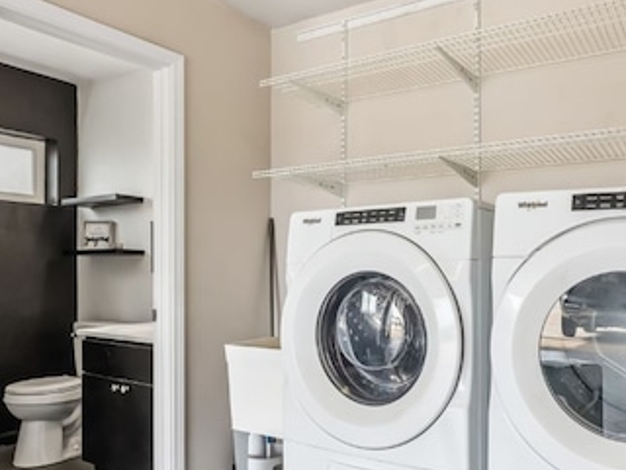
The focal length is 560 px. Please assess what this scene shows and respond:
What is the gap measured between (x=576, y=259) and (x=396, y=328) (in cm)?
60

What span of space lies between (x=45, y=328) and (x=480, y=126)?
310cm

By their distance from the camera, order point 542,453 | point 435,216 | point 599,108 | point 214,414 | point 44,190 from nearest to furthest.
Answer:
point 542,453
point 435,216
point 599,108
point 214,414
point 44,190

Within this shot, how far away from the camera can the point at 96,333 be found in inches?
116

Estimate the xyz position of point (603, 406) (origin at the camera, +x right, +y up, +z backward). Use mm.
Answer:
(706, -415, -1266)

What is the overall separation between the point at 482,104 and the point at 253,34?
1.24 meters

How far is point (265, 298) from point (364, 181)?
780 millimetres

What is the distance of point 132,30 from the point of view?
237 cm

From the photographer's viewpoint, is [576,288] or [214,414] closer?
[576,288]

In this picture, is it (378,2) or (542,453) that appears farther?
(378,2)

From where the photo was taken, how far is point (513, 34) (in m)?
2.12

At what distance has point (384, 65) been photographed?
245cm

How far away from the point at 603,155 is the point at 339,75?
3.95 ft

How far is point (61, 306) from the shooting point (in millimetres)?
3987

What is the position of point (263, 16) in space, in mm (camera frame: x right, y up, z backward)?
(-220, 1036, -2865)

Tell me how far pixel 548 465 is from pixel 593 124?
1279 millimetres

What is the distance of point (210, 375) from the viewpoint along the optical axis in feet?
8.39

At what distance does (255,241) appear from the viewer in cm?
281

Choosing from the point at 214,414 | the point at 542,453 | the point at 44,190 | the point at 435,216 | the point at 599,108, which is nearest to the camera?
the point at 542,453

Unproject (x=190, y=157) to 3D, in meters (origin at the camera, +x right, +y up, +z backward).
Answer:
(-0.51, 0.32, -2.55)

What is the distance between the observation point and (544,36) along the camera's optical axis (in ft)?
6.79

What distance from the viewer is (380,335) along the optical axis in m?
1.71

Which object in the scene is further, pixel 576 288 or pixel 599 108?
pixel 599 108
